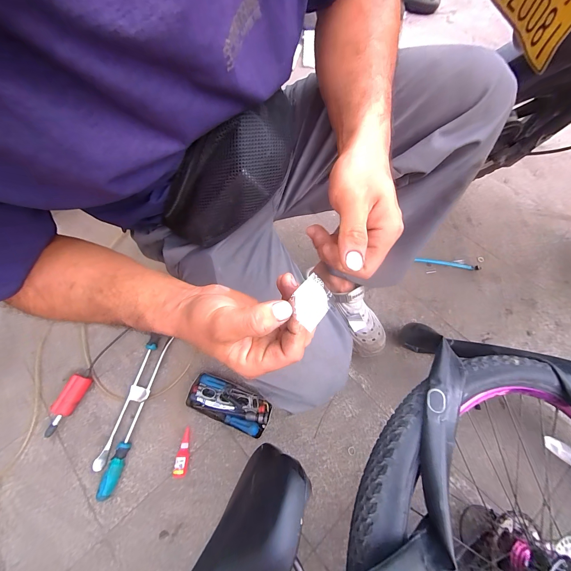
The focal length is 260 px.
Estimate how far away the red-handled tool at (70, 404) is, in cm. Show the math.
Edges: (85, 374), (44, 436)
Actual size across the view ≈ 17.2 cm
Size in the image = √((85 - 44)² + (436 - 374)²) = 74 px
Distance from the camera = focal length × actual size / size in the image = 260 × 17.2 / 74 = 60.4 cm
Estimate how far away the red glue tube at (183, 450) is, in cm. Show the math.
Edges: (188, 426), (177, 478)
Actual size across the view ≈ 11.6 cm
Size in the image = √((188 - 177)² + (478 - 426)²) = 53 px
Distance from the camera = focal length × actual size / size in the image = 260 × 11.6 / 53 = 56.9 cm
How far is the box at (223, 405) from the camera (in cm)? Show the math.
Edges: (191, 385), (268, 421)
Actual size across the view ≈ 19.8 cm
Size in the image = √((268 - 191)² + (421 - 385)²) = 85 px
Distance from the camera = focal length × actual size / size in the image = 260 × 19.8 / 85 = 60.6 cm
